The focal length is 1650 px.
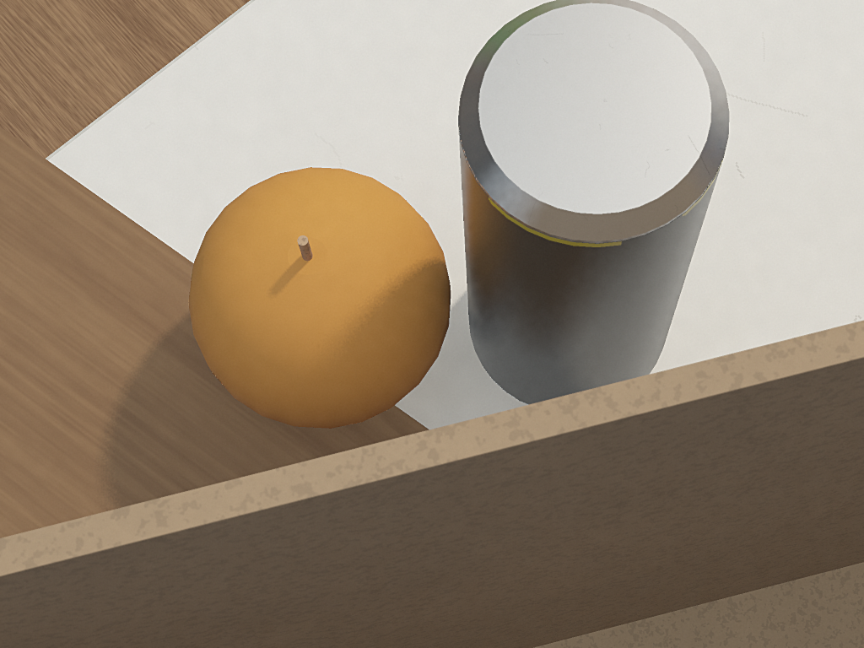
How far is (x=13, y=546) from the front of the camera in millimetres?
208

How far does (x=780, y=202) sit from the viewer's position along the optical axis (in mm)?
455

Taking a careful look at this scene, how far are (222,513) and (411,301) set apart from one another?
190mm

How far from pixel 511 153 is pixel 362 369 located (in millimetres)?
93

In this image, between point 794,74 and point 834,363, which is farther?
point 794,74

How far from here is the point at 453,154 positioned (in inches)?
18.24

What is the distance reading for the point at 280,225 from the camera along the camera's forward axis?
0.393 metres

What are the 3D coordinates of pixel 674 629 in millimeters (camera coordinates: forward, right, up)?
(416, 61, -77)

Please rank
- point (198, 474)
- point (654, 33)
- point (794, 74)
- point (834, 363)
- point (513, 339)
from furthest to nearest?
point (794, 74)
point (198, 474)
point (513, 339)
point (654, 33)
point (834, 363)

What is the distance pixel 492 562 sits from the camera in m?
0.286

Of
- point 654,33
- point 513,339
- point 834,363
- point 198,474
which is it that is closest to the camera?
point 834,363

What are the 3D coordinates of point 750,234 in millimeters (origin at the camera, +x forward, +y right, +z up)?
(452, 87, 25)

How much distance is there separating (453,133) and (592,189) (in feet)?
0.512

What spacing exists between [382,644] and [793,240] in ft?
0.581

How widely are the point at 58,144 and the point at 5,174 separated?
68.9 centimetres

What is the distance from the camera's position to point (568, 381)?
0.406 meters

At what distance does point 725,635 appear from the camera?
415mm

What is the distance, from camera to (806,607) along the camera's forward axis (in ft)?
1.367

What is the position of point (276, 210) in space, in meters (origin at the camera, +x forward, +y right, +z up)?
(0.396, -0.037, 0.027)

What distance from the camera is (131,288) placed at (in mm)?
454

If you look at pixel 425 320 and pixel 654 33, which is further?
pixel 425 320

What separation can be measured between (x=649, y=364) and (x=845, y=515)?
94 millimetres
